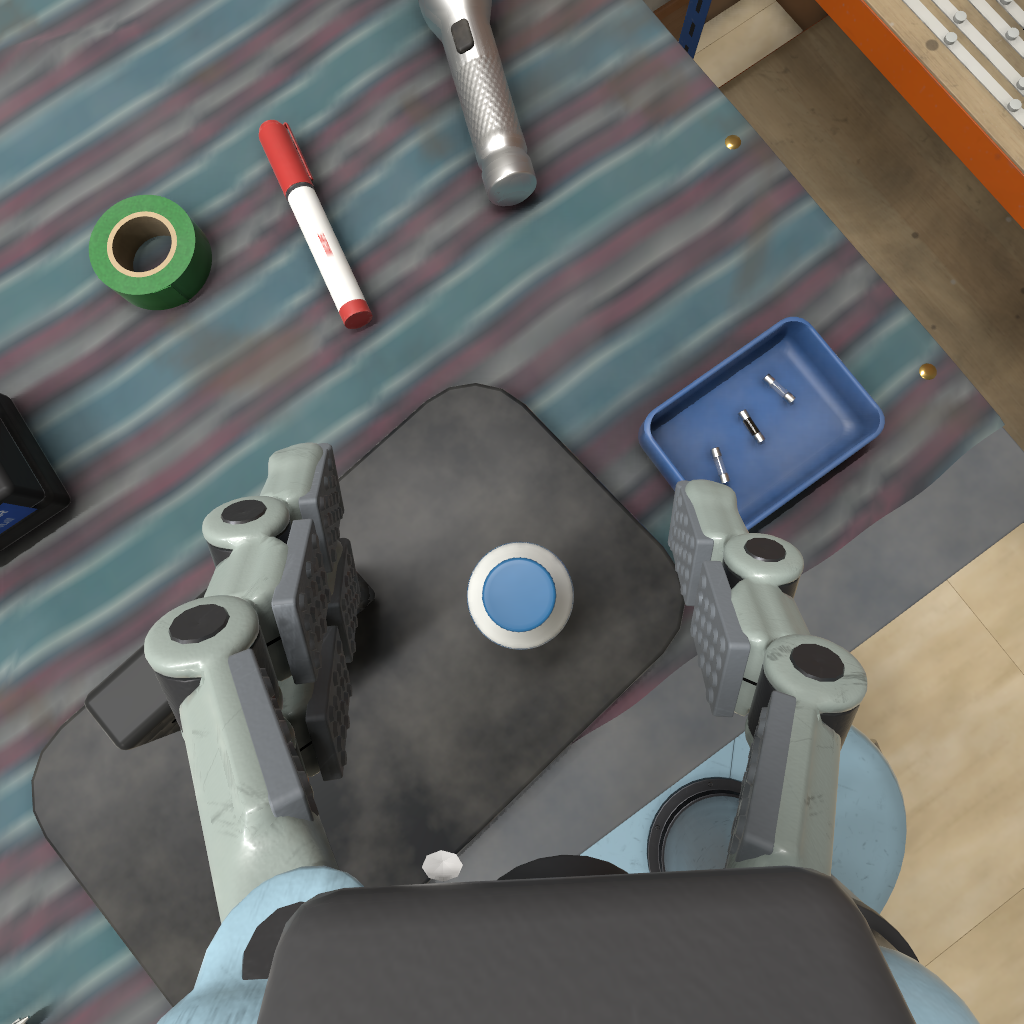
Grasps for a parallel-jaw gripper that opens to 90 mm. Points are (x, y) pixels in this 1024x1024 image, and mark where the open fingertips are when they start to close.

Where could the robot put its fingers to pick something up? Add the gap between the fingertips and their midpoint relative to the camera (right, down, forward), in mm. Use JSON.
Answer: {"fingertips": [[479, 658], [561, 533]], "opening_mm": 65, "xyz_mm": [4, 36, 269]}

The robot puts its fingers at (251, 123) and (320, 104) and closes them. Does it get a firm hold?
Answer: No

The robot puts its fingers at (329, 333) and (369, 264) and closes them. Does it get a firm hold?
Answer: Yes

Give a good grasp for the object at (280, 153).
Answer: [[287, 242], [347, 216]]

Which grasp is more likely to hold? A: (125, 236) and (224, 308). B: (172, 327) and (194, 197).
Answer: B

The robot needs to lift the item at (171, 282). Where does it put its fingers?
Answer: [[107, 308], [208, 211]]

